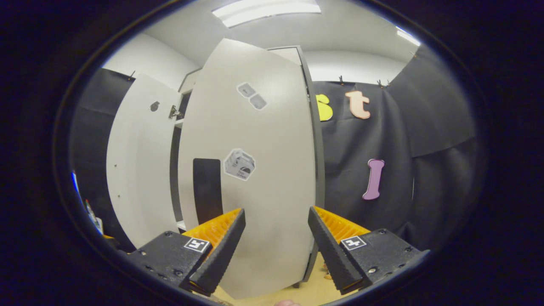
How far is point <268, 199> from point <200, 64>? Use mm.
2195 mm
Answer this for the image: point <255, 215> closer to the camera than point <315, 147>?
yes
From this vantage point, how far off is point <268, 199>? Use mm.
237 mm
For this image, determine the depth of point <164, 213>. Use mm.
333 mm
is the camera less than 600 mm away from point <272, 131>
yes
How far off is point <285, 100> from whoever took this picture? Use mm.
274 mm
